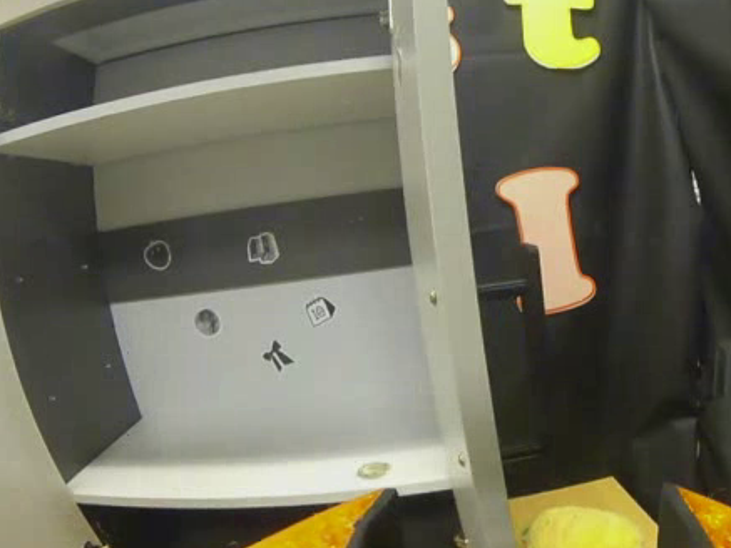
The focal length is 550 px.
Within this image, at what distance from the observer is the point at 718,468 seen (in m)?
0.879

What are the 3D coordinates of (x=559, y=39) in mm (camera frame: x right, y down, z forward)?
(361, -549, 941)

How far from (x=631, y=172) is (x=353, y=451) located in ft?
2.610

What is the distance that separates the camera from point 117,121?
511 millimetres

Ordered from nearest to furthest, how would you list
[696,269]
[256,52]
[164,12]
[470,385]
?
[470,385]
[164,12]
[256,52]
[696,269]

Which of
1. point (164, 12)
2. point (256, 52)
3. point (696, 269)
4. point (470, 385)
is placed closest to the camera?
point (470, 385)

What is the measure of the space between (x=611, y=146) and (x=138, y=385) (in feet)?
3.261

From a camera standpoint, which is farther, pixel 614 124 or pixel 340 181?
pixel 614 124

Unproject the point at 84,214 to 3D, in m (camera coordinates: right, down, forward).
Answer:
(-0.449, -0.099, 0.755)

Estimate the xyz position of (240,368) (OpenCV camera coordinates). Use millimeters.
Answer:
(-196, 158, 792)

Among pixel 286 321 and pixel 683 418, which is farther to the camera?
pixel 683 418

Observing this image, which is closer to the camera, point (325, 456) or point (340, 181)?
point (325, 456)

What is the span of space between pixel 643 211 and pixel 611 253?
119 millimetres

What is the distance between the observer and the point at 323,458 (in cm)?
60.9

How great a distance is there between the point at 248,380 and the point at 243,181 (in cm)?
32.8

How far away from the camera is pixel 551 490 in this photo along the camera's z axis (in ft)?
3.224

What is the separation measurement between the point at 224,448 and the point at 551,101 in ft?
2.912

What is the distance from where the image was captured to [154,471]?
61.0 centimetres

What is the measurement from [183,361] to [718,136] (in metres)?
1.025

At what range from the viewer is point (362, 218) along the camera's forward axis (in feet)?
2.526

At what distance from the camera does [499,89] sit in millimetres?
946

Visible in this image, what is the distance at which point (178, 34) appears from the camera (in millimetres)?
664

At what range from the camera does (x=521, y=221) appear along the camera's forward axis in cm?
95.6
